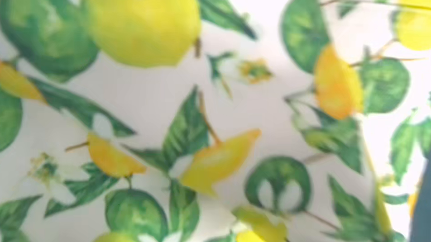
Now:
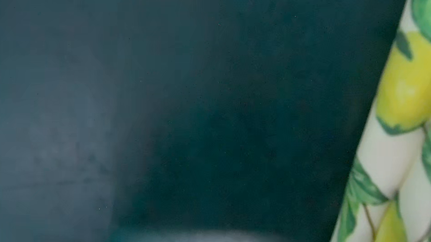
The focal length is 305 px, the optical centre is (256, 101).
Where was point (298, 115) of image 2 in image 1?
out of view
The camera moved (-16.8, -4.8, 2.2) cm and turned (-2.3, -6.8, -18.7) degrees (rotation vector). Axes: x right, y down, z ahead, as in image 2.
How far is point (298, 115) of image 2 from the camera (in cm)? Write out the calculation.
Same point in image 1: out of view, so can't triangulate
Depth ≈ 8.8 cm
